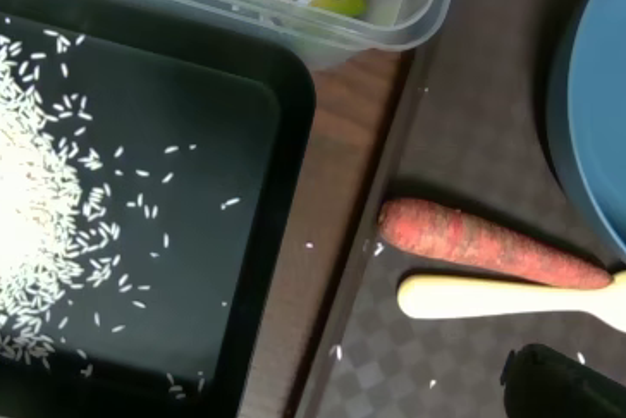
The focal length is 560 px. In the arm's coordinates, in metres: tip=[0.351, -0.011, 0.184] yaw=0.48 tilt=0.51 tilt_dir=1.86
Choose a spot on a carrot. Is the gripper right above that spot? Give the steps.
Carrot: at (429, 229)
Where the gripper would land: (198, 261)
Gap right in the image ≈ 0.109 m
Gap up in the image ≈ 0.017 m
Image right, in the arm's axes = (cos(yaw), sin(yaw)) = (cos(0.48), sin(0.48)) = (0.887, 0.462)
Image up, in the arm's axes = (-sin(yaw), cos(yaw)) = (-0.462, 0.887)
Move = gap right × image right + gap up × image up = 0.109 × (0.887, 0.462) + 0.017 × (-0.462, 0.887) = (0.089, 0.065) m
Goal = tip + move = (0.351, -0.011) + (0.089, 0.065) = (0.440, 0.054) m
Distance to move = √(0.089² + 0.065²) = 0.110 m
Lined up (within 0.02 m)? 0.110 ≥ 0.02, so no
